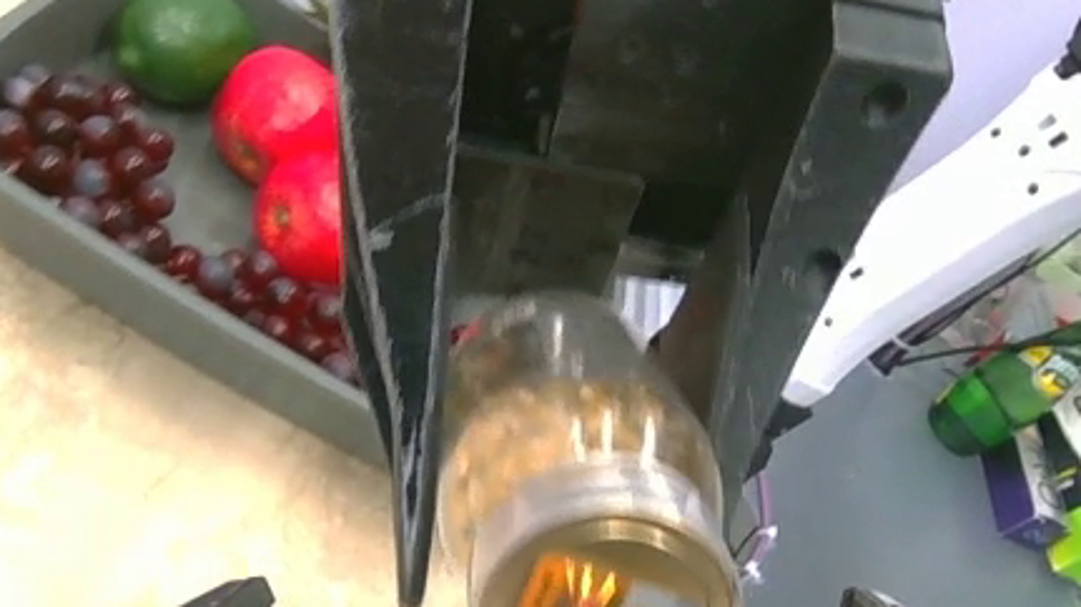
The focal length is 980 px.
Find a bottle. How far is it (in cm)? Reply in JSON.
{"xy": [1017, 385], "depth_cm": 82.5}
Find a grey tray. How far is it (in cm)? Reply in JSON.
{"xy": [56, 28], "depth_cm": 50.4}
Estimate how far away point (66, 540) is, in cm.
42.4
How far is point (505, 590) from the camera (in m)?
0.137
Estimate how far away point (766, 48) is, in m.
0.168
